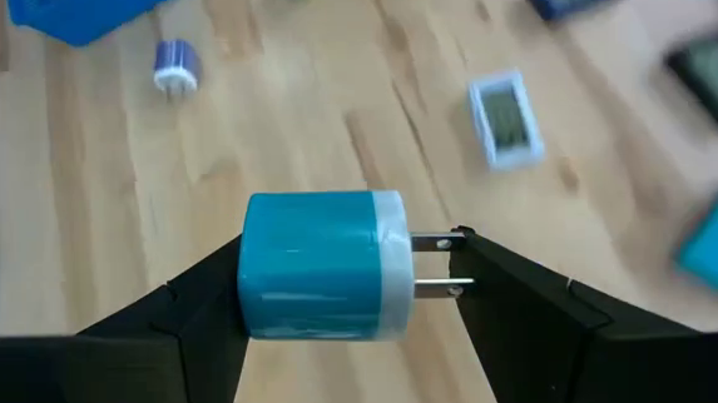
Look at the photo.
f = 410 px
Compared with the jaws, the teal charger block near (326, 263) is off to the left.
